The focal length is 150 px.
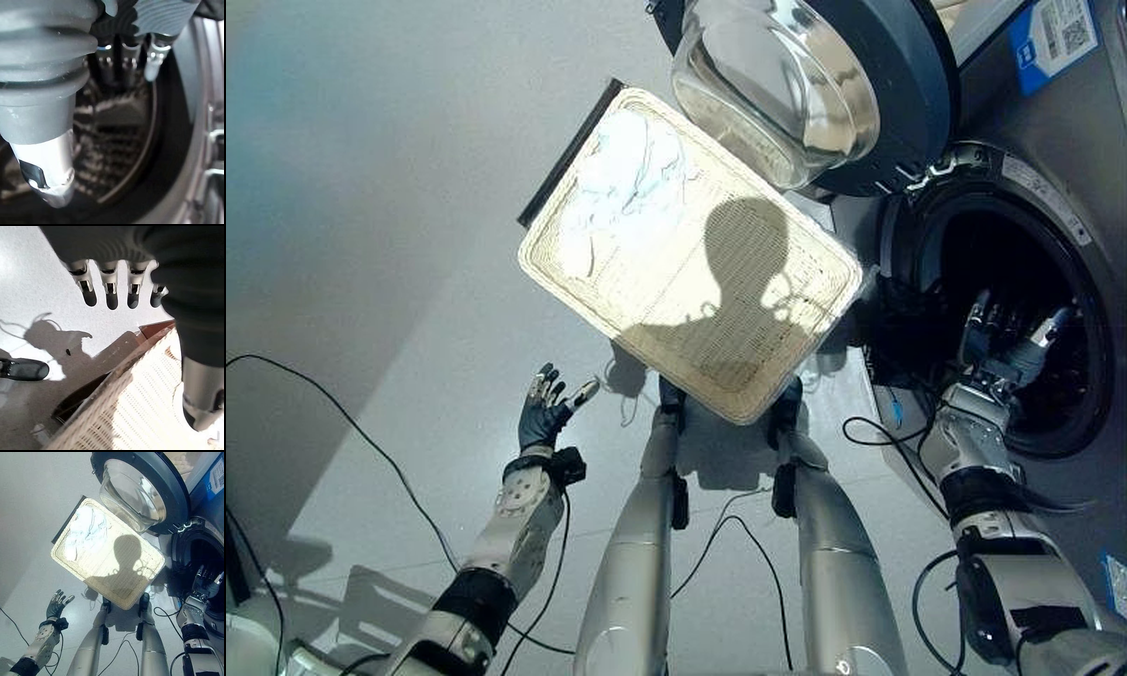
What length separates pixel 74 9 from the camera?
0.040 m

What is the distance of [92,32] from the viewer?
7.9 cm

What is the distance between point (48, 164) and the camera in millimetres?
61

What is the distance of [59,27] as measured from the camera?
0.129 ft

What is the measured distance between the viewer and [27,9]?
34 mm

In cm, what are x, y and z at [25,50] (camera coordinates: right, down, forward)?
(-2.1, -1.5, 3.6)

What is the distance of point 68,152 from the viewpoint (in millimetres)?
63

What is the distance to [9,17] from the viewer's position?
0.111 ft

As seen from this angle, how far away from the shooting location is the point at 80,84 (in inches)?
2.09

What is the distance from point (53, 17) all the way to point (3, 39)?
0.043ft

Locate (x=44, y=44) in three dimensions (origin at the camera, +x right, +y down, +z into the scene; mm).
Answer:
(-17, -17, 38)

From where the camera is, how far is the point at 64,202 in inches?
2.90

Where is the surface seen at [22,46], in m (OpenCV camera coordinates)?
(-0.021, -0.016, 0.036)
